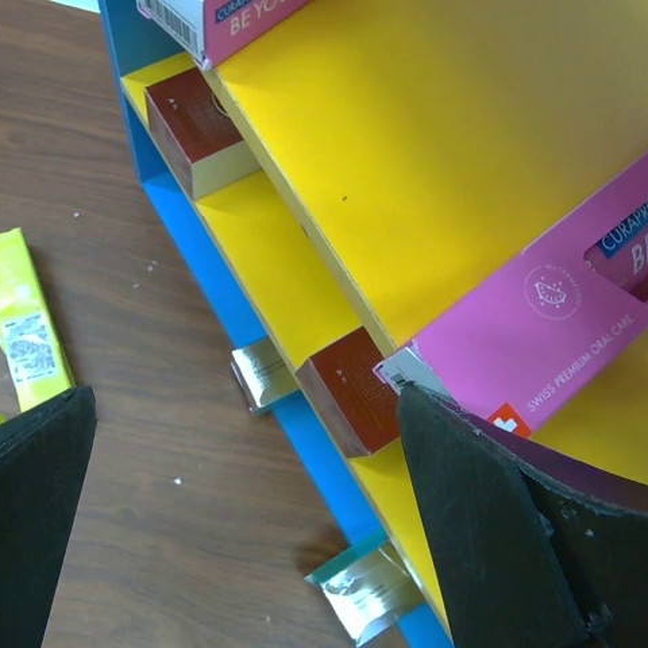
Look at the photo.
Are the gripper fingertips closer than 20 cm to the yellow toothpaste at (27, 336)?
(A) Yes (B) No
(B) No
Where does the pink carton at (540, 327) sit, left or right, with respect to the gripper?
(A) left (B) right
(B) right
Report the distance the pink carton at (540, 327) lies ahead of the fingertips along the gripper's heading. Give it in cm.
1.0 cm
